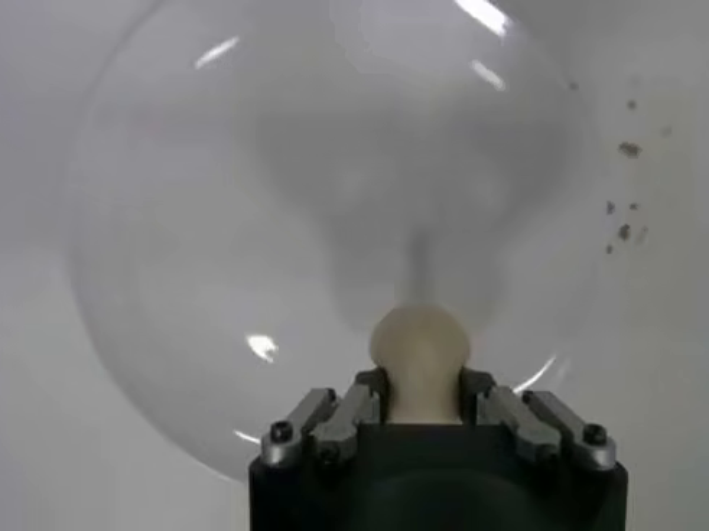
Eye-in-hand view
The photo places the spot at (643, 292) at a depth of 30.6cm.
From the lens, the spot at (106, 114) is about 26.9cm away.
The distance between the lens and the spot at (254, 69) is 28.1cm.
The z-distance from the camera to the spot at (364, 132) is 29.3cm.
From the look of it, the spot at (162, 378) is 28.9cm from the camera.
